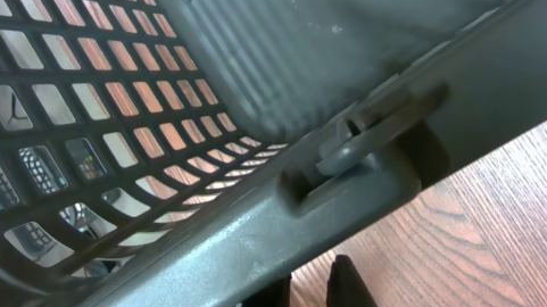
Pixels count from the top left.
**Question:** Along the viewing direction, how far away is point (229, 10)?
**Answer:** ~33.4 centimeters

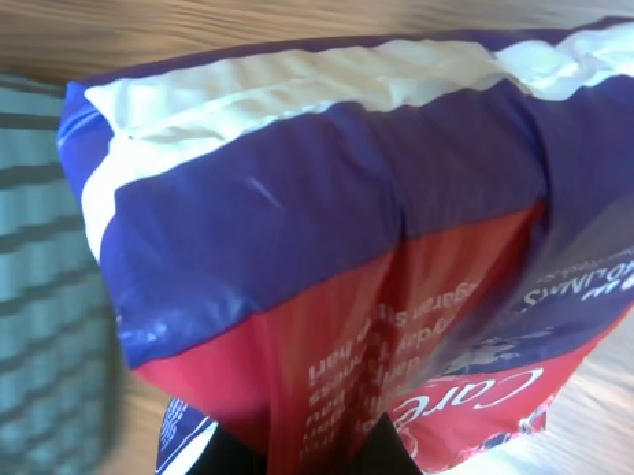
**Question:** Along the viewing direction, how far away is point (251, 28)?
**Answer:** ~26.3 centimeters

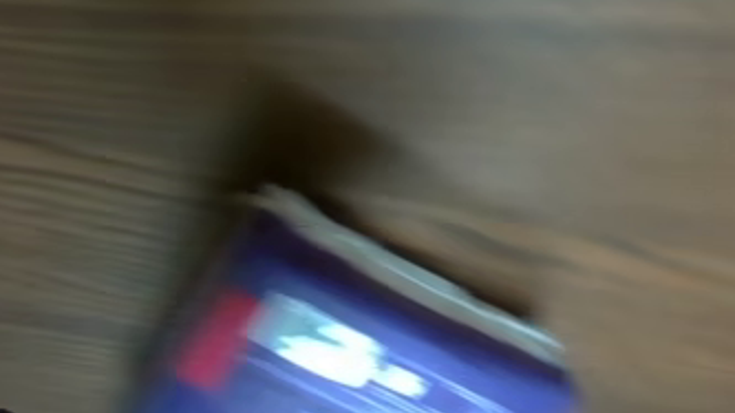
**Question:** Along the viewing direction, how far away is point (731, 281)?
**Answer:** ~28.0 centimeters

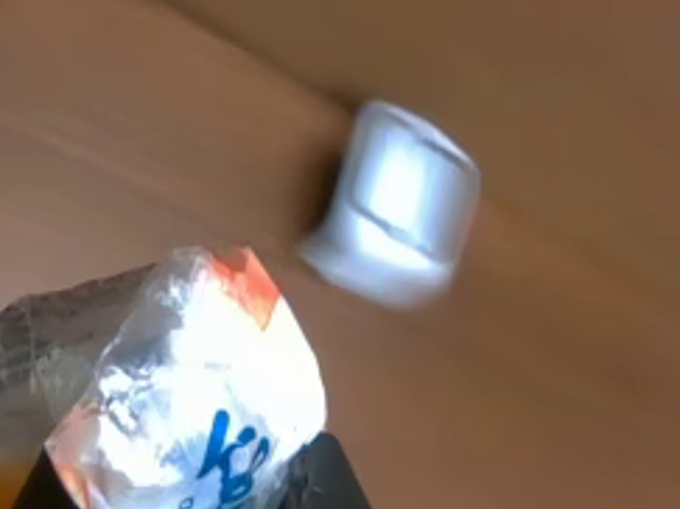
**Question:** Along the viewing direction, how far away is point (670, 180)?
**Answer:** ~86.5 centimeters

